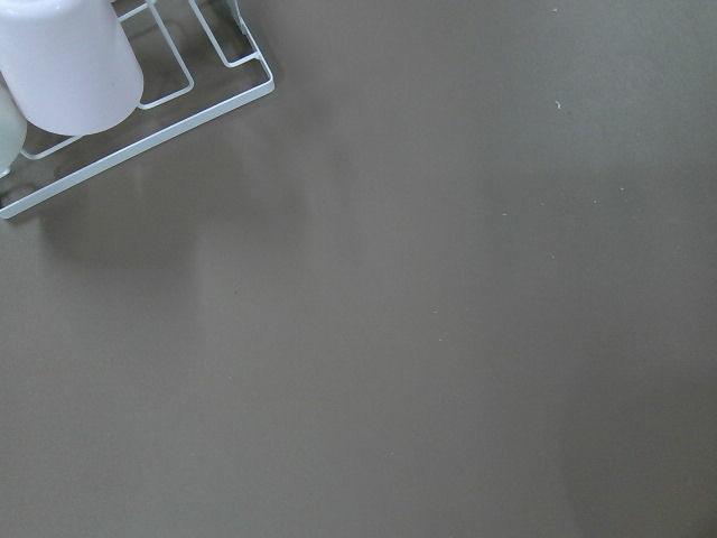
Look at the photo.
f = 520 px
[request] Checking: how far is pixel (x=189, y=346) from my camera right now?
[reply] It's 37.3 cm away.
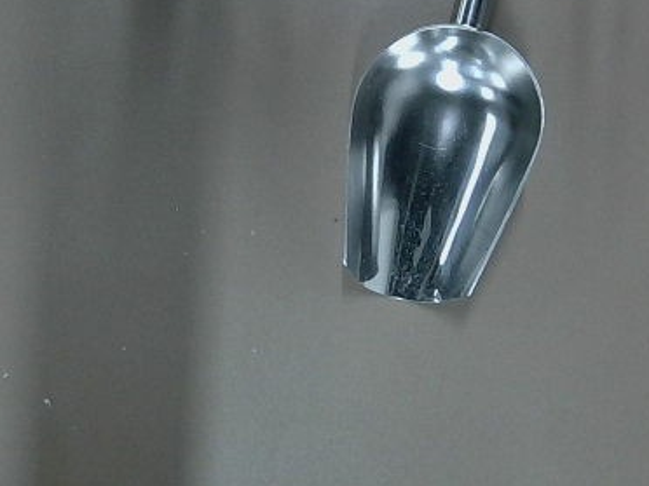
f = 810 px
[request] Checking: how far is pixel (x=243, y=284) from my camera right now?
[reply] It's 44.7 cm away.
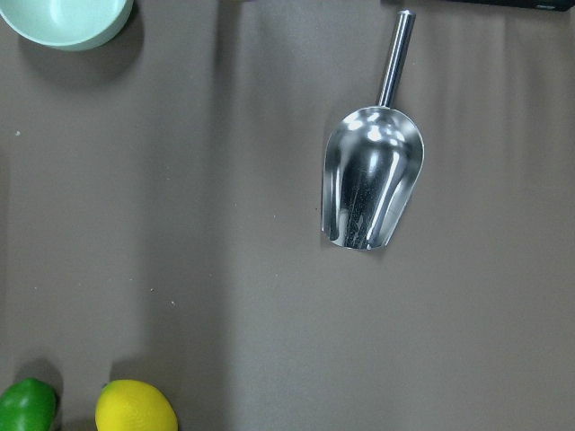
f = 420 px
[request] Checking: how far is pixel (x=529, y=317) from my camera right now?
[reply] It's 45.5 cm away.
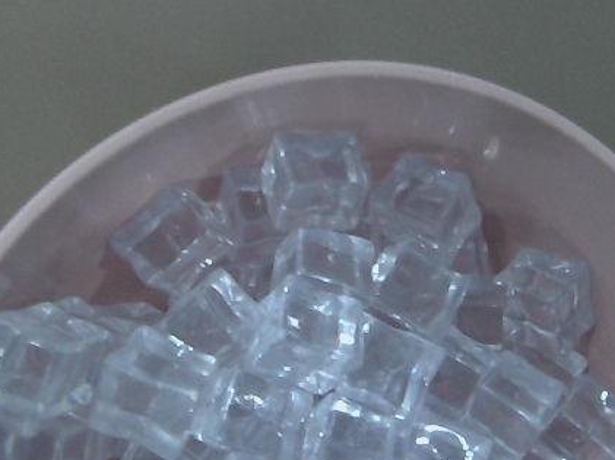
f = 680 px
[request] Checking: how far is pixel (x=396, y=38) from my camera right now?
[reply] It's 25.3 cm away.
